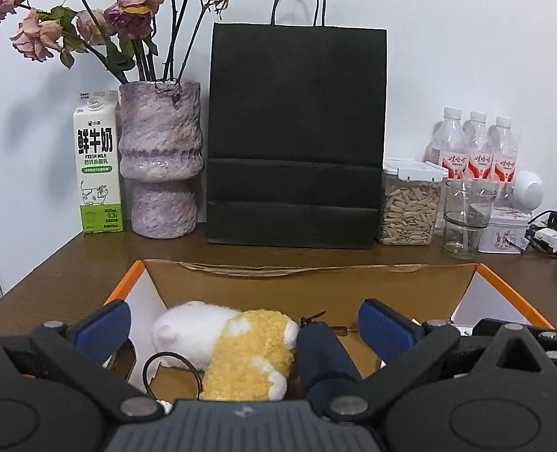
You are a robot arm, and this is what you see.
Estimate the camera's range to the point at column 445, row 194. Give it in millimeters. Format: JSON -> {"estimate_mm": 535}
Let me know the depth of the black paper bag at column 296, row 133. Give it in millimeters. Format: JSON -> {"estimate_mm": 496}
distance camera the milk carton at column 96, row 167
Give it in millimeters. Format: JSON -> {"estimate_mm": 514}
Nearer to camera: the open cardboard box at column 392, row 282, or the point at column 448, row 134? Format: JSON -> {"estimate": "open cardboard box at column 392, row 282"}
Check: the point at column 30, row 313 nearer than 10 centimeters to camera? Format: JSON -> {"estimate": false}
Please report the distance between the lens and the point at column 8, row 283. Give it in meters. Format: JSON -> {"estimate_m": 0.698}
